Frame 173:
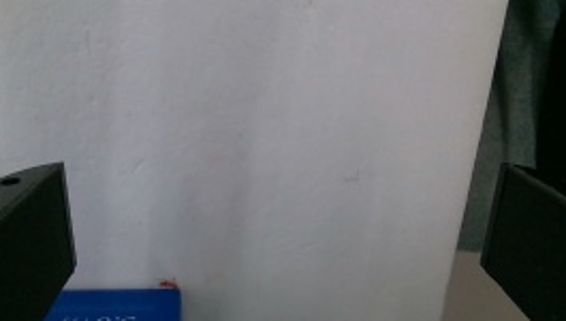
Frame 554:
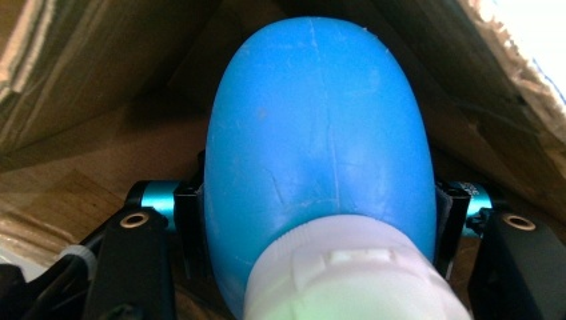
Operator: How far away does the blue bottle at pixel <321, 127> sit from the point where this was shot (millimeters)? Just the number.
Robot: 69
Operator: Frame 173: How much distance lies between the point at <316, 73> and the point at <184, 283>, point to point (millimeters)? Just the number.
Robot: 118
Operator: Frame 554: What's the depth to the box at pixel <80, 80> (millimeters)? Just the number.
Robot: 76
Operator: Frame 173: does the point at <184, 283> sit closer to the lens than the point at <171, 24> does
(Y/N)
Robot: N
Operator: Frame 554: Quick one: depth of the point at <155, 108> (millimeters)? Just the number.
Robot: 154
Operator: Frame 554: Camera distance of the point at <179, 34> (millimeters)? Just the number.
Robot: 141
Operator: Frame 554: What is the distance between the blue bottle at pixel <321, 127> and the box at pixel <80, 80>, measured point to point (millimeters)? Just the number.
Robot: 65
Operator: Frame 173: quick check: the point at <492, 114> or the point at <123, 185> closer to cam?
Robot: point at <123, 185>
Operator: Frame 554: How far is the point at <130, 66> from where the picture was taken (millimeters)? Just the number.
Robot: 106
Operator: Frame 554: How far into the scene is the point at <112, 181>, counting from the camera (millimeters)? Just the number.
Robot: 84
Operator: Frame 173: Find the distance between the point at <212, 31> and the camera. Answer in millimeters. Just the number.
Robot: 194
